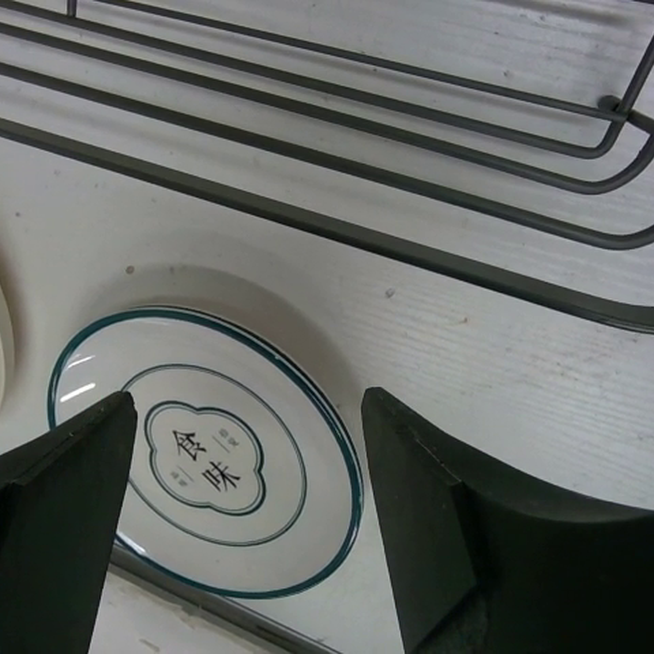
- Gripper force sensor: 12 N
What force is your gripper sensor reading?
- My gripper force sensor reads 12 N.
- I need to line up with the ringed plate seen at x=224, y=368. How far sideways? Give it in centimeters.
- Left 1.5 centimetres
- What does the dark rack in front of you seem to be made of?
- Metal wire or rods, probably coated
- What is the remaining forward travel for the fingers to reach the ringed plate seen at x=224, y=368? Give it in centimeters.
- 7.3 centimetres
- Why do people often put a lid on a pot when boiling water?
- A lid keeps the heat in, so the water boils faster.
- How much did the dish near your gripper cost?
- Can't tell from the photo
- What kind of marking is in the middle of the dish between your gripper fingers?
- Chinese characters in a scalloped frame
